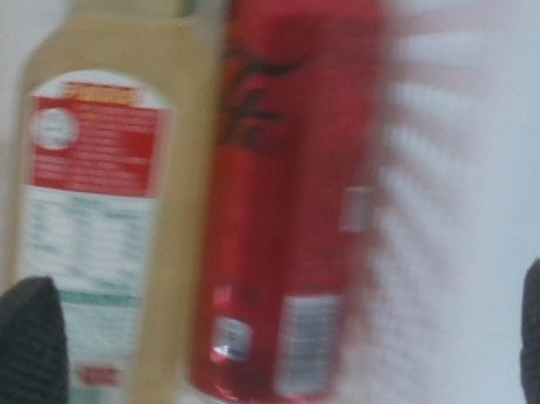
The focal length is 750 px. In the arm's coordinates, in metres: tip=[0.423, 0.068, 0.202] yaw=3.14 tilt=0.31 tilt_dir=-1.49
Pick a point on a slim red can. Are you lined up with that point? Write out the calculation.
Slim red can: pixel (294, 186)
Going straight down, the gripper lands at: (303, 208)
Error right in the image: about -0.002 m
Error up in the image: about 0.008 m
Image right, in the arm's axes = (cos(yaw), sin(yaw)) = (cos(3.14), sin(3.14)) = (-1.000, 0.002)
Image up, in the arm's axes = (-sin(yaw), cos(yaw)) = (-0.002, -1.000)
Move = error right * image right + error up * image up = -0.002 * (-1.000, 0.002) + 0.008 * (-0.002, -1.000) = (0.002, -0.008) m
Target = tip + move = (0.423, 0.068) + (0.002, -0.008) = (0.425, 0.060) m
Length of the move = sqrt(0.002^2 + (-0.008)^2) = 0.008 m
Lined up (within 0.02 m)? 0.008 < 0.02, so yes
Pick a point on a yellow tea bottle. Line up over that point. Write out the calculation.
Yellow tea bottle: pixel (103, 151)
Going straight down, the gripper lands at: (303, 208)
Error right in the image: about -0.057 m
Error up in the image: about 0.023 m
Image right, in the arm's axes = (cos(yaw), sin(yaw)) = (cos(3.14), sin(3.14)) = (-1.000, 0.002)
Image up, in the arm's axes = (-sin(yaw), cos(yaw)) = (-0.002, -1.000)
Move = error right * image right + error up * image up = -0.057 * (-1.000, 0.002) + 0.023 * (-0.002, -1.000) = (0.057, -0.023) m
Target = tip + move = (0.423, 0.068) + (0.057, -0.023) = (0.480, 0.045) m
Length of the move = sqrt(0.057^2 + (-0.023)^2) = 0.061 m
Lined up already (within 0.02 m)? 0.061 >= 0.02, so no
